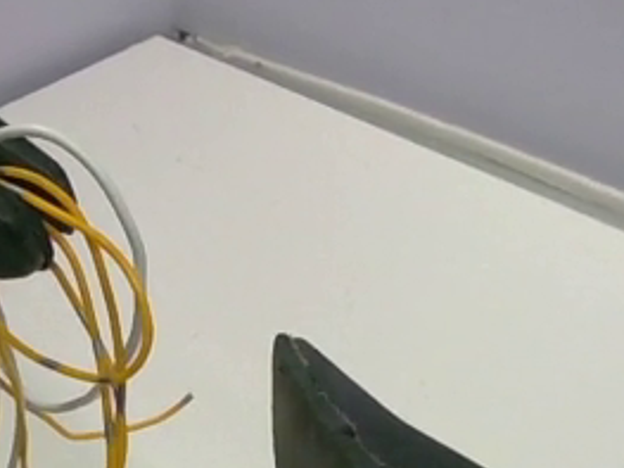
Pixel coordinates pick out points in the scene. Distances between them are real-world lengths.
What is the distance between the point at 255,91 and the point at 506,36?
217 millimetres

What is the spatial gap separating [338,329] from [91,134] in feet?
0.995

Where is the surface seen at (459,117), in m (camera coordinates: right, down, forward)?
(0.114, -0.093, 0.779)

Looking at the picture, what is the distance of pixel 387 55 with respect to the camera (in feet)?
2.622

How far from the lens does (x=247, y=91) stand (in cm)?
82.0

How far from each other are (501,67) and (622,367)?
10.31 inches

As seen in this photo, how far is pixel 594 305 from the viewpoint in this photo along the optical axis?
1.983 feet

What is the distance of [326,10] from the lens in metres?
0.820

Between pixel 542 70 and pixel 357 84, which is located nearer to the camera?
pixel 542 70

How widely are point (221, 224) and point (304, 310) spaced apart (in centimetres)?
10.6

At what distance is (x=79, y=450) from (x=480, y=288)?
0.271m

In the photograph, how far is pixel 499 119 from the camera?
2.472 feet

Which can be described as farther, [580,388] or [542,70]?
[542,70]

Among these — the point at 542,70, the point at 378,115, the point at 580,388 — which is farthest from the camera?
the point at 378,115

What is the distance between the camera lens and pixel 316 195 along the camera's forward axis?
692 mm

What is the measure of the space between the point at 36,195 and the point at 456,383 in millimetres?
424

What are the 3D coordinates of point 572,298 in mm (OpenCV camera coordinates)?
(157, 39, 608)

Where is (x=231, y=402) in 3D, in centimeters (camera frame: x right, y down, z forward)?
(-4.6, 9.5, 52.9)

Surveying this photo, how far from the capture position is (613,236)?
0.660 metres

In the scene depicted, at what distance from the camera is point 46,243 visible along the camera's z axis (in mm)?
152

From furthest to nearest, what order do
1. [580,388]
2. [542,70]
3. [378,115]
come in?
[378,115]
[542,70]
[580,388]

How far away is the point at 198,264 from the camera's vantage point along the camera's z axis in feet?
2.052
